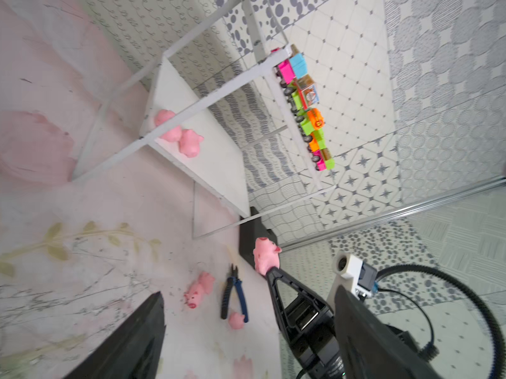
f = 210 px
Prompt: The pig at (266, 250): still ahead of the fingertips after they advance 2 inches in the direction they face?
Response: Yes.

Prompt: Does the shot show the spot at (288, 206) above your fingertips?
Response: Yes.

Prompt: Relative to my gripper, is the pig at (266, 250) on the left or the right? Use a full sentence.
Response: Relative to my fingers, the pig at (266, 250) is on my right.

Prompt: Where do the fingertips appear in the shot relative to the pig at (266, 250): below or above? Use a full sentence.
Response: The fingertips appear below the pig at (266, 250) in the shot.

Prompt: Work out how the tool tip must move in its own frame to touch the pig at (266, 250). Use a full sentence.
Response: Using the gripper's own axes, the move from the fingertips to the pig at (266, 250) is 0.8 inches right, 4.2 inches down and 5.7 inches forward.

